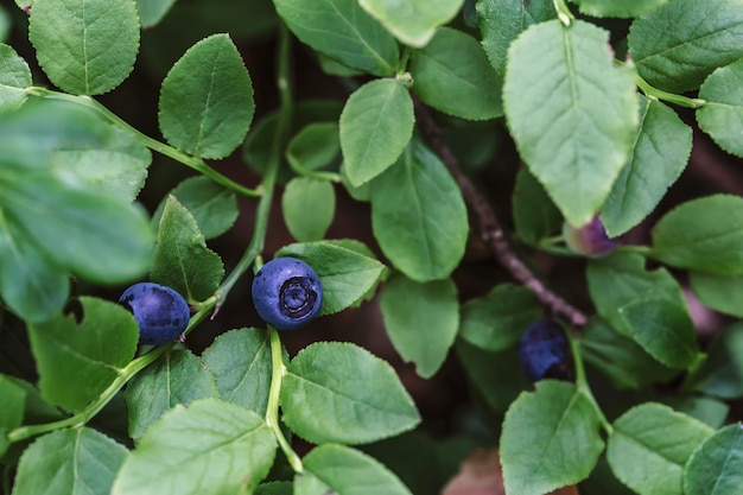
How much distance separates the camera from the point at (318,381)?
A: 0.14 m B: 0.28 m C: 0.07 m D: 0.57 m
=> A: 0.14 m
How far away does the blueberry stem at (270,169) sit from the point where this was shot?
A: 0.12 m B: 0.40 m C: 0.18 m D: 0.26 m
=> C: 0.18 m
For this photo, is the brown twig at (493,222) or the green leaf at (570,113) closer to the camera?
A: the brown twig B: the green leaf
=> B: the green leaf
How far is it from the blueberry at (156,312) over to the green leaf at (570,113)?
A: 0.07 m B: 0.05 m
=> B: 0.05 m
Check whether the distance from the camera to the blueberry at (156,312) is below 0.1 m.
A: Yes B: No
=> B: No
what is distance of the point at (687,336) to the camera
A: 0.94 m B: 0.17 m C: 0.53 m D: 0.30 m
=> B: 0.17 m
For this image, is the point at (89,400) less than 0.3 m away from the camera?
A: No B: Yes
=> B: Yes
